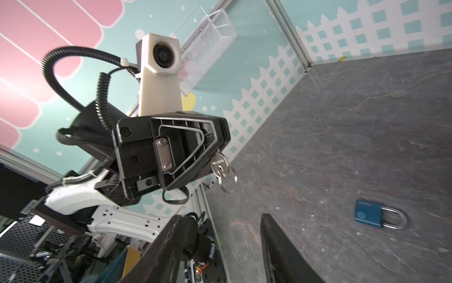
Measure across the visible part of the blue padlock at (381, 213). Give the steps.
Physical size ≈ 3.3 cm
Edges: (378, 226), (383, 206)
Size in pixels = √((383 - 378)² + (226 - 206)²) = 21 px
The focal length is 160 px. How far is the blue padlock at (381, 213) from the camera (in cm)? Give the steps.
Depth = focal length × physical size / size in pixels = 160 × 3.3 / 21 = 25.1 cm
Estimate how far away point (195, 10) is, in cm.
57.2
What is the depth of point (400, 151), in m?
0.305
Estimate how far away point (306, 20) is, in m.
0.603
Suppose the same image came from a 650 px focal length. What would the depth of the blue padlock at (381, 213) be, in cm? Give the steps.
Depth = focal length × physical size / size in pixels = 650 × 3.3 / 21 = 102.1 cm
